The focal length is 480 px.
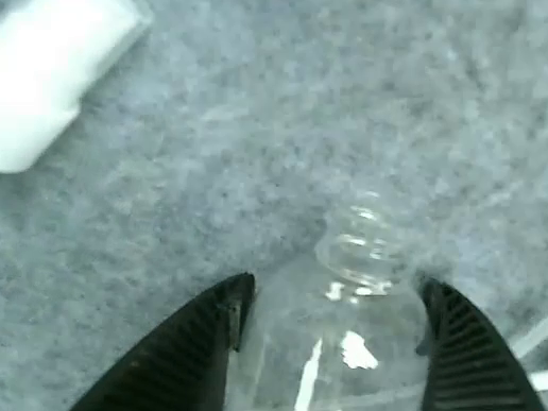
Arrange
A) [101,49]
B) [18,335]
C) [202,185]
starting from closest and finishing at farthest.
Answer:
[101,49], [202,185], [18,335]

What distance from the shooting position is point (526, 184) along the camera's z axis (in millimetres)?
104

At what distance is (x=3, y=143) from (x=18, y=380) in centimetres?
8.0

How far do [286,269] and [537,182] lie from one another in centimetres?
6.0

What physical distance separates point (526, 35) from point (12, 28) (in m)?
0.097

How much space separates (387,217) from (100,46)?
0.069 meters

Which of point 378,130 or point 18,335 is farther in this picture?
point 18,335

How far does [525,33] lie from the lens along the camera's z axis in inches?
3.61

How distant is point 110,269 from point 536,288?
0.344 feet

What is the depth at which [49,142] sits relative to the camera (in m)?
0.099

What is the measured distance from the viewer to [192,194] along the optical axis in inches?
4.40

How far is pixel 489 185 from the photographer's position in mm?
105

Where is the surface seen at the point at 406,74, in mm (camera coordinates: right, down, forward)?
(27, -27, 97)

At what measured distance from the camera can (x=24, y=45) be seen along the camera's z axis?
0.088 metres

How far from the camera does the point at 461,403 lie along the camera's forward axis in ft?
0.278

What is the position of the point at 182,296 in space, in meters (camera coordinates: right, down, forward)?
(-0.023, 0.023, 0.124)

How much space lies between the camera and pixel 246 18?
95 millimetres

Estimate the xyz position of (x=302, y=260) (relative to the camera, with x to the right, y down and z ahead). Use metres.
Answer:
(0.007, 0.013, 0.112)

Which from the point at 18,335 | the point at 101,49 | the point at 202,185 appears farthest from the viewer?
the point at 18,335

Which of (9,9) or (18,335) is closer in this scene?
(9,9)

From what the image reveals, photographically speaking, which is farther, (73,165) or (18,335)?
(18,335)

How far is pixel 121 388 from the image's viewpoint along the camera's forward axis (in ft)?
0.284
